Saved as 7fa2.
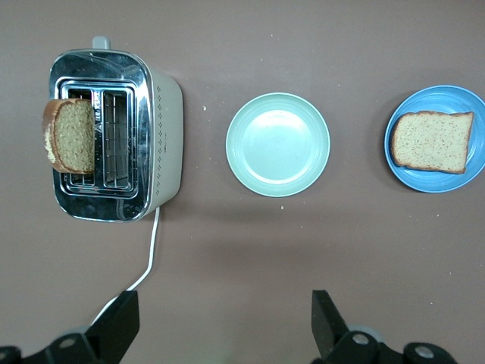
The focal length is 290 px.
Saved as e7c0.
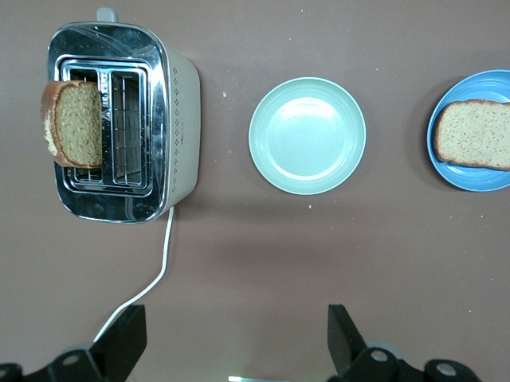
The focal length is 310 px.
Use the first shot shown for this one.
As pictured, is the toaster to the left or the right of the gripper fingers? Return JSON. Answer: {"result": "left"}
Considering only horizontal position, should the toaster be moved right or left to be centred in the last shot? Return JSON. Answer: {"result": "right"}
